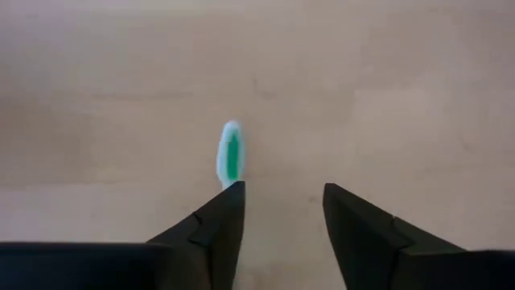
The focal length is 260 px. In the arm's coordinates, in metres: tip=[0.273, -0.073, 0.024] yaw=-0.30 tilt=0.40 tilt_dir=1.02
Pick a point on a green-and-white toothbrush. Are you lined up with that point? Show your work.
Green-and-white toothbrush: pixel (231, 155)
Spot straight below the gripper: (271, 184)
Error right in the image ≈ -0.023 m
Error up in the image ≈ 0.016 m
Image right, in the arm's axes = (cos(yaw), sin(yaw)) = (cos(-0.30), sin(-0.30)) = (0.955, -0.296)
Image up, in the arm's axes = (-sin(yaw), cos(yaw)) = (0.296, 0.955)
Move = error right * image right + error up * image up = -0.023 * (0.955, -0.296) + 0.016 * (0.296, 0.955) = (-0.017, 0.022) m
New position = tip + move = (0.273, -0.073) + (-0.017, 0.022) = (0.256, -0.051) m
Length of the move = sqrt((-0.017)^2 + 0.022^2) = 0.028 m
Lined up (within 0.02 m)? 0.028 >= 0.02, so no
